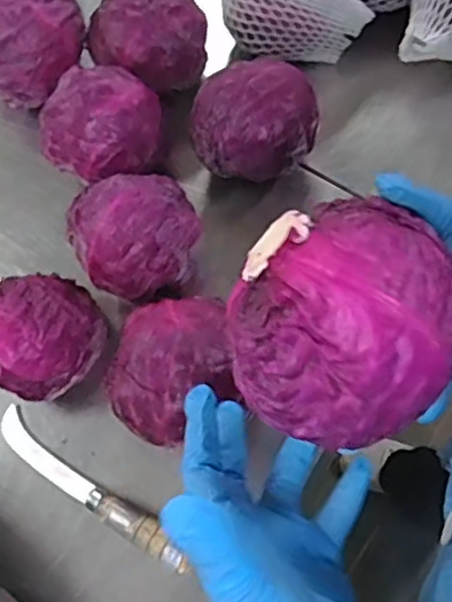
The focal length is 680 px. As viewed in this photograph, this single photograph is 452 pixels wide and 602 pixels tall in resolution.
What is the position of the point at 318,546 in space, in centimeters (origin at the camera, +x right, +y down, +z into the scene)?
(4.8, 12.7, 35.7)

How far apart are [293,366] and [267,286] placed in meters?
0.04

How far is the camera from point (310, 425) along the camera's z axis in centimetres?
31.5

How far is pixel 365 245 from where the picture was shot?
1.000ft

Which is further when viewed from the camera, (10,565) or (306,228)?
(10,565)

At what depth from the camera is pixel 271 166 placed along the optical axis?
59.4 centimetres

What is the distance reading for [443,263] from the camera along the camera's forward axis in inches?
12.40

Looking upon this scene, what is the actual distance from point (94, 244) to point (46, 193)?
166mm

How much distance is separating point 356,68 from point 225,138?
0.23 m

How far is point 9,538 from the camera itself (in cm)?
57.3

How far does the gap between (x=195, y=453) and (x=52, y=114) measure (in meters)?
0.37

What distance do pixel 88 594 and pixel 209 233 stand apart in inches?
12.94

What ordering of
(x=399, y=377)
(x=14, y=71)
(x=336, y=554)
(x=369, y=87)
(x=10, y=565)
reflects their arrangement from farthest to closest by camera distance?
1. (x=369, y=87)
2. (x=14, y=71)
3. (x=10, y=565)
4. (x=336, y=554)
5. (x=399, y=377)

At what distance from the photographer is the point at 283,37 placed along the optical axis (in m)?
0.67

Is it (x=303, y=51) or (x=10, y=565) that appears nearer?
(x=10, y=565)

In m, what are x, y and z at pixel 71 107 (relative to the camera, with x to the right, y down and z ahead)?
(-0.134, -0.169, 0.589)

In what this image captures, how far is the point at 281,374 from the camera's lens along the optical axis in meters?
0.31

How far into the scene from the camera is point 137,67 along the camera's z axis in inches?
25.25

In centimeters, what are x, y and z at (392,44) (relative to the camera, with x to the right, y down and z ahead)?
(18.0, -27.7, 71.1)

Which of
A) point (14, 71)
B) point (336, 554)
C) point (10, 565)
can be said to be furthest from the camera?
point (14, 71)

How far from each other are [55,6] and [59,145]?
5.92 inches

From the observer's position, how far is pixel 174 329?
1.633 feet

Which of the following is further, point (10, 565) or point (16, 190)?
point (16, 190)
